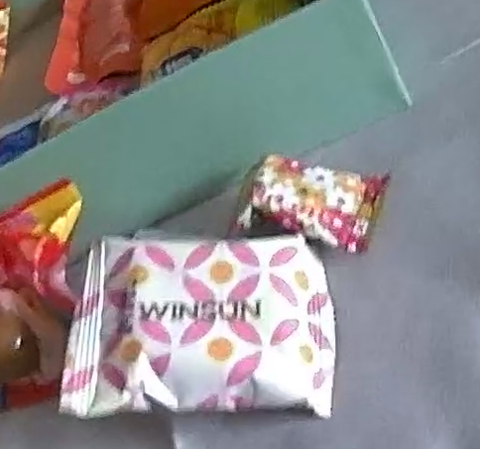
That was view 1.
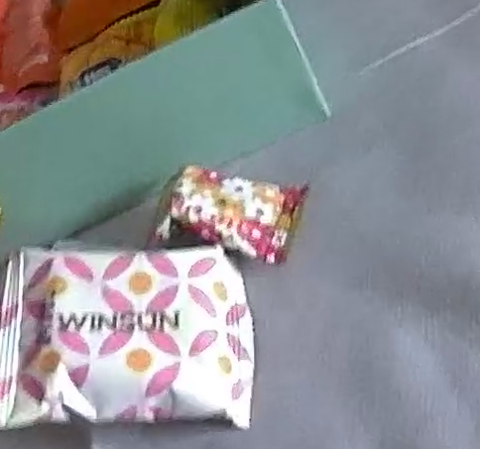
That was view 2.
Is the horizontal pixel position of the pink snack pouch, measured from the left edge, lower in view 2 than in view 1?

yes

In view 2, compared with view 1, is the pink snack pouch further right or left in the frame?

left

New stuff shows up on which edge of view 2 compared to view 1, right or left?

right

